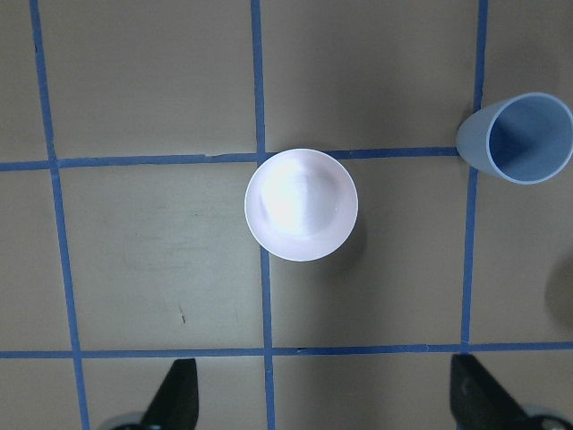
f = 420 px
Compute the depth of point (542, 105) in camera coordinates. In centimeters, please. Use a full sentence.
From the viewpoint of this photo, point (542, 105) is 36.9 centimeters away.

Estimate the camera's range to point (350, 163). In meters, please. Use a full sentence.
In camera coordinates, point (350, 163) has a depth of 0.469 meters.

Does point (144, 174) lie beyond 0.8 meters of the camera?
No

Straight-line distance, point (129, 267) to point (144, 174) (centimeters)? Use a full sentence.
As the crow flies, point (129, 267) to point (144, 174) is 11.4 centimeters.

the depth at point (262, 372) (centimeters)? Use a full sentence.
Looking through the camera, point (262, 372) is about 51.6 centimeters away.

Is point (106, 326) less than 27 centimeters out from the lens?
No

